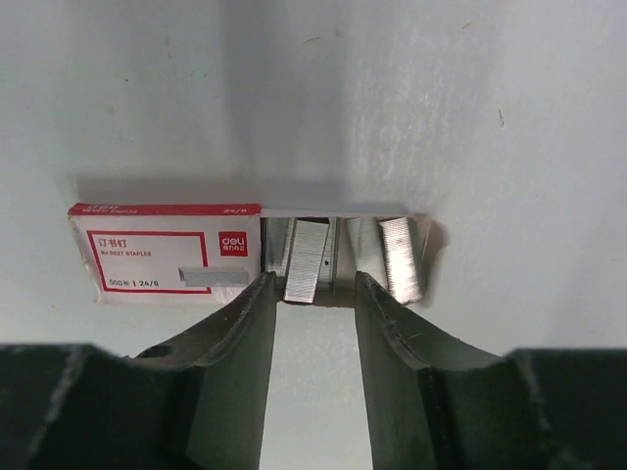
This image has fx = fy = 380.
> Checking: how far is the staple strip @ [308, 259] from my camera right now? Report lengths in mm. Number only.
142
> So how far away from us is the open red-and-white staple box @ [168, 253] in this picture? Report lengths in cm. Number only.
14
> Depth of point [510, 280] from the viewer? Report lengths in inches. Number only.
6
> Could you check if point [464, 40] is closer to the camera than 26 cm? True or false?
True
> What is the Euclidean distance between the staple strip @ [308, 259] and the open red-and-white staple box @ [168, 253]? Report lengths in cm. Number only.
5
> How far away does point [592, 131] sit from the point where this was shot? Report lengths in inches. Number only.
5
